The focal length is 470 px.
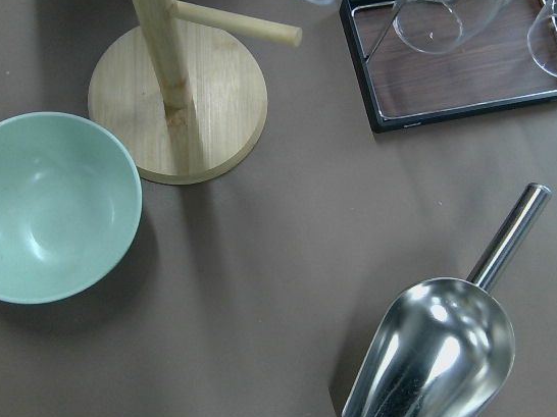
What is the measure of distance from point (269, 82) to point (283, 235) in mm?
137

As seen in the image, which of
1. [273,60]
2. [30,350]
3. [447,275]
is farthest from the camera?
[273,60]

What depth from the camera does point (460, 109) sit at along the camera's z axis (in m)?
0.417

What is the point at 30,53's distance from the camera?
398 mm

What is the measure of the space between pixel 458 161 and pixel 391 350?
176 millimetres

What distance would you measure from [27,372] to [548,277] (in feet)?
1.376

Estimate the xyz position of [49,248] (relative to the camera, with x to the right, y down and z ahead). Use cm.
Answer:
(-17.4, 3.0, 35.6)

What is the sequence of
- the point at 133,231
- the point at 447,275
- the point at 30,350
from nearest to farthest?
the point at 133,231 → the point at 30,350 → the point at 447,275

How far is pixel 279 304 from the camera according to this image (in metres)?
0.374

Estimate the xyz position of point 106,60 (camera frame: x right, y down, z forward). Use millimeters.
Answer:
(-145, -125, 394)

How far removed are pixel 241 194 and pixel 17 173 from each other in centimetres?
17.1

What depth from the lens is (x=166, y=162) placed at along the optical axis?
380mm

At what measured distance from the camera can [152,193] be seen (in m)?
0.383

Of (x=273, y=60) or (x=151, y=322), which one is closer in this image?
(x=151, y=322)

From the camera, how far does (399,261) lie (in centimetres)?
39.2

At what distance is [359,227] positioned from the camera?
0.394 metres

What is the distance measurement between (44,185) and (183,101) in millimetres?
126

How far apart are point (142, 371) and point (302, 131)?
0.760 ft

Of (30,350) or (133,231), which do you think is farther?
(30,350)

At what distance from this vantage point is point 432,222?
0.402 m

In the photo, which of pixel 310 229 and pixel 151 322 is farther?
pixel 310 229

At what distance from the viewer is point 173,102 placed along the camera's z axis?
37.8 cm

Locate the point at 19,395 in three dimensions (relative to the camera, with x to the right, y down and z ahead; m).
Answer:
(-0.187, 0.135, 0.341)
